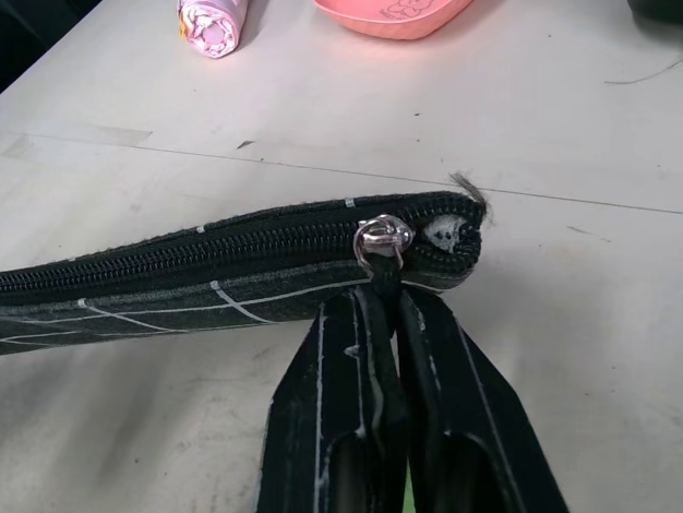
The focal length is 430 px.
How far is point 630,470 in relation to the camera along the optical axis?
151mm

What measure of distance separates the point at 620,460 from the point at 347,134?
0.754 ft

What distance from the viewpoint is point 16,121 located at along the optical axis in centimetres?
47.6

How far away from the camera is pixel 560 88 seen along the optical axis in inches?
10.17

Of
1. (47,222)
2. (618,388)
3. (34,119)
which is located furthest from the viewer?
(34,119)

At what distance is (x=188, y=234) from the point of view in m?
0.101

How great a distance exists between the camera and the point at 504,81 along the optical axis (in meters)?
0.277

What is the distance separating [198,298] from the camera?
0.349 feet

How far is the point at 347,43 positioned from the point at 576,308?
27.8 centimetres

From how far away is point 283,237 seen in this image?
0.092 metres

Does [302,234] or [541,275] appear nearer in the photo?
[302,234]

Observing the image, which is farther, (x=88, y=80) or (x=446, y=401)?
(x=88, y=80)

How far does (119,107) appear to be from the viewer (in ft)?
1.366

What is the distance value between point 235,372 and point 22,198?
30.3cm

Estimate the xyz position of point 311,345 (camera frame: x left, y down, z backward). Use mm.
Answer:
(5, 15, -73)

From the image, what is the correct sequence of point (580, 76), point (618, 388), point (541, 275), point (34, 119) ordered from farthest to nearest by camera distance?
point (34, 119) > point (580, 76) > point (541, 275) > point (618, 388)

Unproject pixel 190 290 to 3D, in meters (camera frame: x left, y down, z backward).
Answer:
(0.037, 0.008, -0.104)

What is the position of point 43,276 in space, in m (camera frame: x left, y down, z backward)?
(0.080, 0.005, -0.113)

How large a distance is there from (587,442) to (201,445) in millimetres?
166

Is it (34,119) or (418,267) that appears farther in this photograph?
(34,119)

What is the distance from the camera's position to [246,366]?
22.0 centimetres

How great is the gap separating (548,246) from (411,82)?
0.527 ft

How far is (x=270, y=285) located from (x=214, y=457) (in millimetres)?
138
